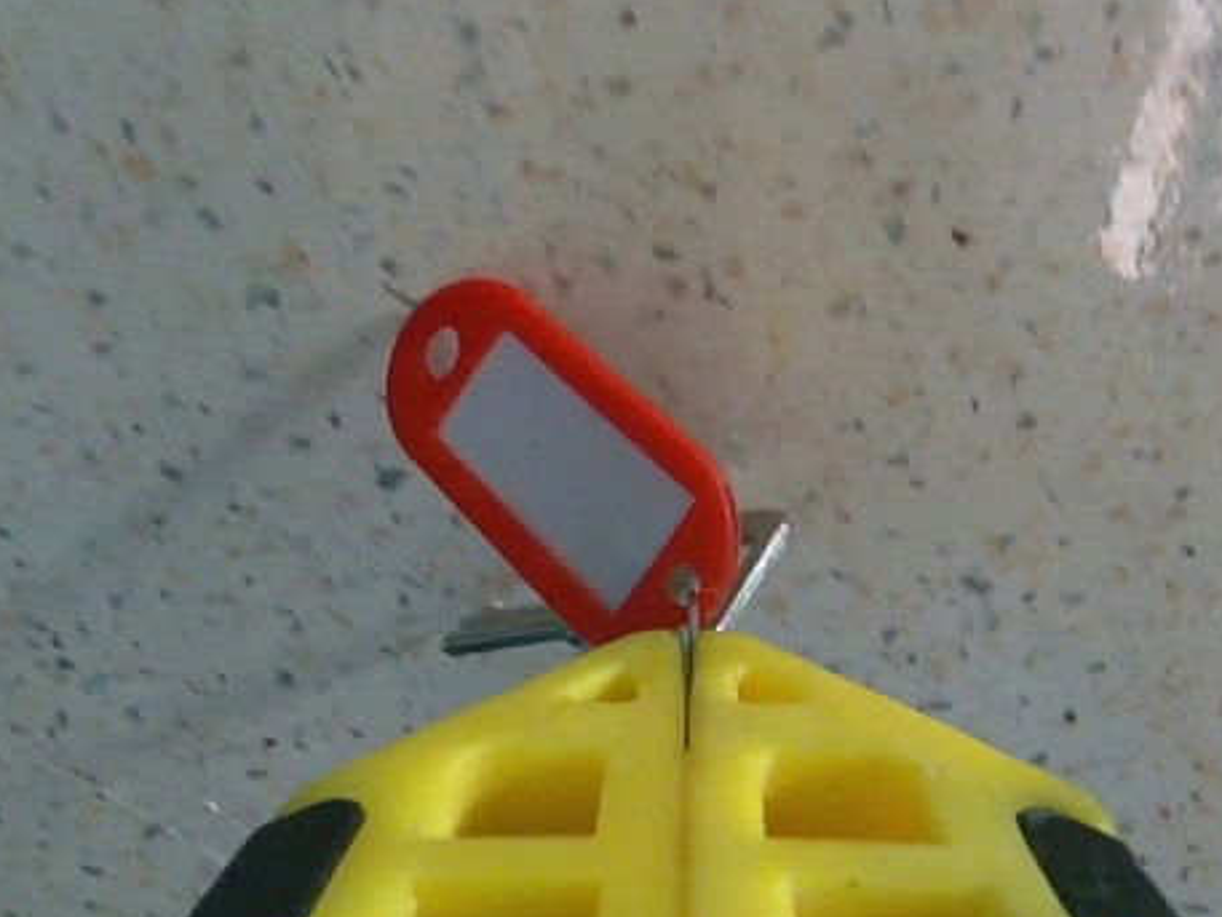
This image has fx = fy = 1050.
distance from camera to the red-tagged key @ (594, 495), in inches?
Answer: ~4.5 inches
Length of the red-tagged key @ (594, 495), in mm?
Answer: ~48 millimetres
